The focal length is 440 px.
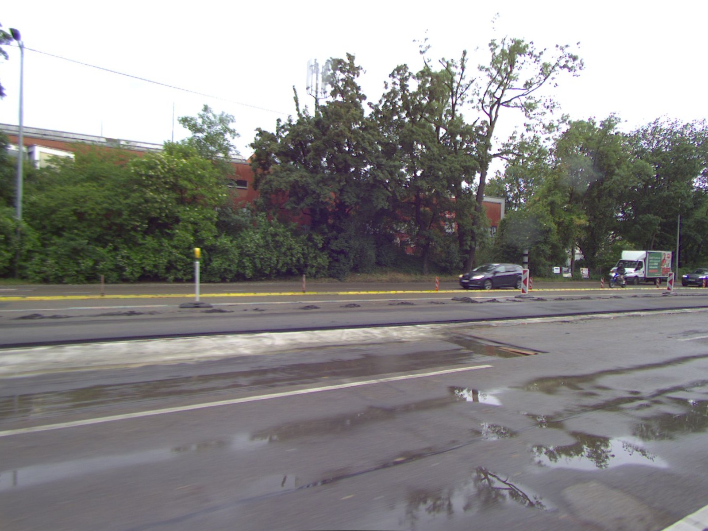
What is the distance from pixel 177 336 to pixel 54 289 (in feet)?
36.1

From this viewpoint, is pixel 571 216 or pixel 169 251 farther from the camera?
pixel 571 216

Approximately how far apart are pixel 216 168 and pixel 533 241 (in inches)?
975

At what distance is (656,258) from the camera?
39.3 m

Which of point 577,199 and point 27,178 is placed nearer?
point 27,178

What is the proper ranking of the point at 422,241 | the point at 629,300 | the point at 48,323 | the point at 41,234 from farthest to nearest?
1. the point at 422,241
2. the point at 41,234
3. the point at 629,300
4. the point at 48,323

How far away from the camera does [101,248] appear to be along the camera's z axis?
63.7 ft

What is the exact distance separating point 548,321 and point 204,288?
12.6 metres

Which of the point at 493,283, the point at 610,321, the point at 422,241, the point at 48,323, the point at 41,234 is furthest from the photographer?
the point at 422,241

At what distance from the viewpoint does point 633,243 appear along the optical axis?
149 ft

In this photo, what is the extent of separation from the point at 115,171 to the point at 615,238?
42498 millimetres

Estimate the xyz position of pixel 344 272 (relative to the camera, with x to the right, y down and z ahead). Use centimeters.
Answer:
(-55, 40, 2660)

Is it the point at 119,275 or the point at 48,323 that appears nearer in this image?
the point at 48,323

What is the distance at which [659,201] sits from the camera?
45552 mm

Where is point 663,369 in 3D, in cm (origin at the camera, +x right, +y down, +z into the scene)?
(458, 148, 646)

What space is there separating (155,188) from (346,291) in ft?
35.0

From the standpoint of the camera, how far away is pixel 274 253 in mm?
24017

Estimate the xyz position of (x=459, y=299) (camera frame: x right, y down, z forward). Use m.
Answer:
(3.79, 1.18, 15.65)

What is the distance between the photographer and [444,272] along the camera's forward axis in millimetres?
31357

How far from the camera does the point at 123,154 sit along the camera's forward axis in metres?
23.8

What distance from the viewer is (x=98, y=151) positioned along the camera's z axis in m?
22.6

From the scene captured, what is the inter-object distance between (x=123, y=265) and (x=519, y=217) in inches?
1132

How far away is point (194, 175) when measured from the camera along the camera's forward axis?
2167 centimetres
